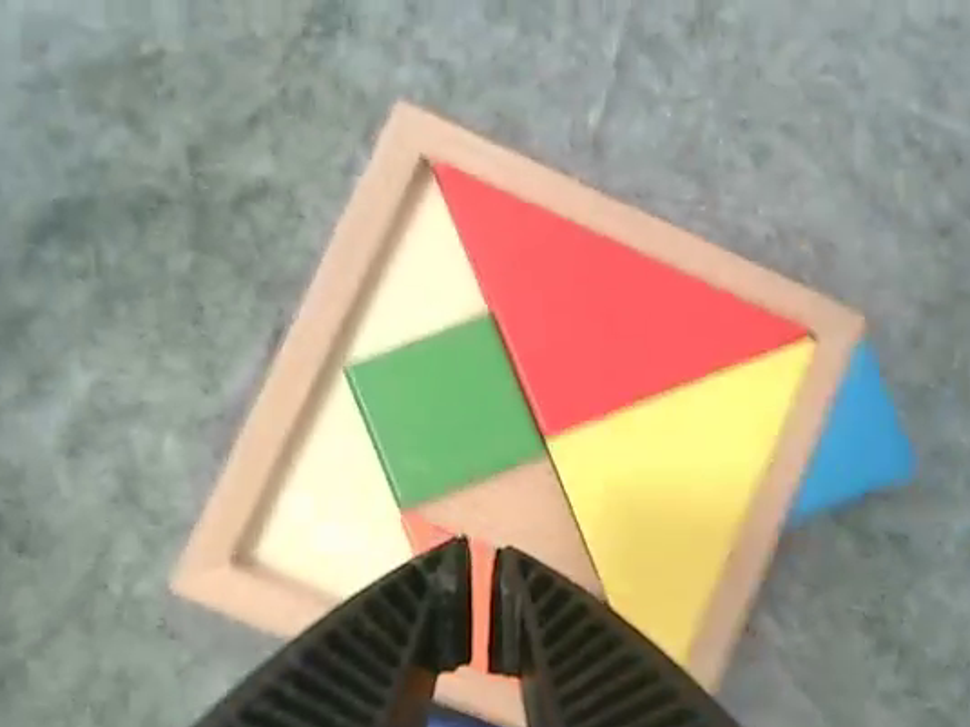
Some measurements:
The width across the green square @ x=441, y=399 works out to 0.035 m.
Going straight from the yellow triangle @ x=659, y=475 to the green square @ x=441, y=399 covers 0.052 m.
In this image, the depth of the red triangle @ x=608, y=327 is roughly 0.189 m.
